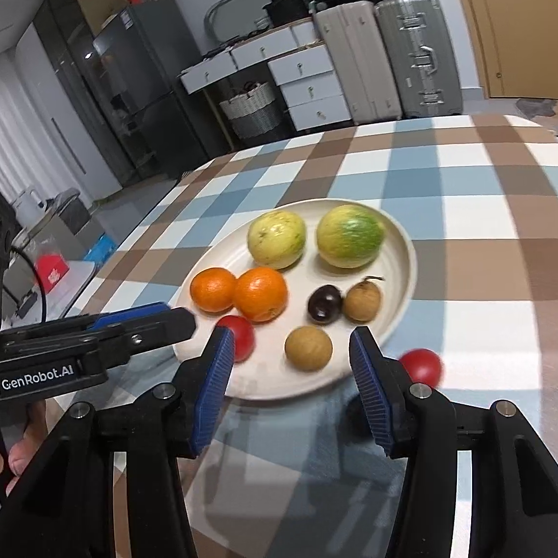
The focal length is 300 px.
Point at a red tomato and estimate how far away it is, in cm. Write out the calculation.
Pixel: (243, 329)
Opposite edges: (228, 315), (249, 355)
Apparent size = √((249 − 228)² + (355 − 315)²) = 45 px
True size ≈ 3.2 cm
Distance from the camera = focal length × true size / apparent size = 300 × 3.2 / 45 = 21.3 cm
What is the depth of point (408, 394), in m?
0.076
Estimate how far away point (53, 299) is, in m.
0.714
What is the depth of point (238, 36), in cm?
168.0
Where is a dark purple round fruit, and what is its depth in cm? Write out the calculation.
Pixel: (324, 305)
Opposite edges: (307, 304), (342, 304)
Apparent size = 342 − 307 = 35 px
True size ≈ 2.3 cm
Distance from the camera = focal length × true size / apparent size = 300 × 2.3 / 35 = 19.7 cm
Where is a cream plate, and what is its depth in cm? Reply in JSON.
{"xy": [265, 376], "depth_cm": 19.3}
